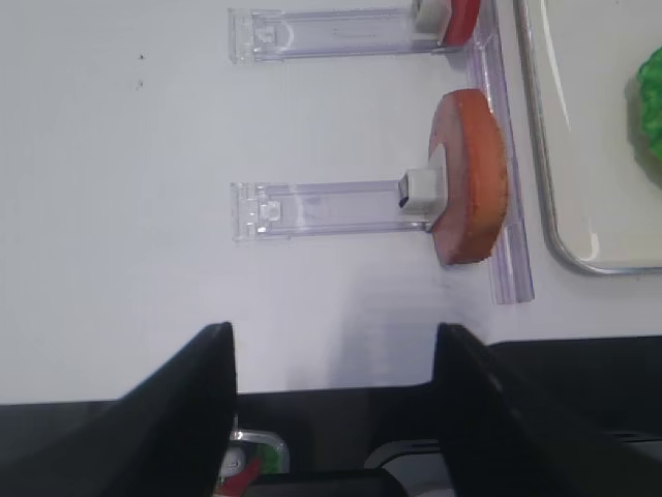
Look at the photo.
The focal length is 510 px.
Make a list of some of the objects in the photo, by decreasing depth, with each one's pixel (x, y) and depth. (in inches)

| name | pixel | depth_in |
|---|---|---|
| clear plastic rail | [254, 35] | 14.0 |
| white tray | [602, 199] | 13.2 |
| clear plastic rail | [261, 210] | 12.9 |
| green object | [270, 459] | 11.5 |

